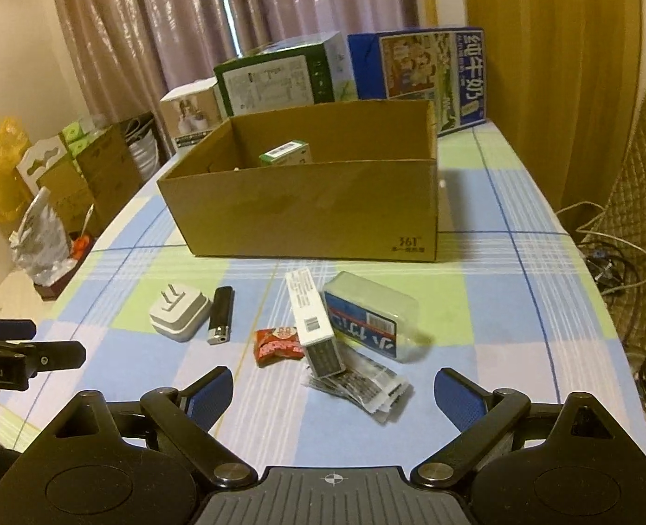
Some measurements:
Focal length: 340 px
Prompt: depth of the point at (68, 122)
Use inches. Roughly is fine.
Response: 61

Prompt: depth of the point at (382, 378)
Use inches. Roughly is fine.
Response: 10

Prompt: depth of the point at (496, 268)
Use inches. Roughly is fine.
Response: 14

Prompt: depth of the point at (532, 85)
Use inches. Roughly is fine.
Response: 25

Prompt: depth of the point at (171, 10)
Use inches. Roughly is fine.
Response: 49

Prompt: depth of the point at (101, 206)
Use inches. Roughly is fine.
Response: 46

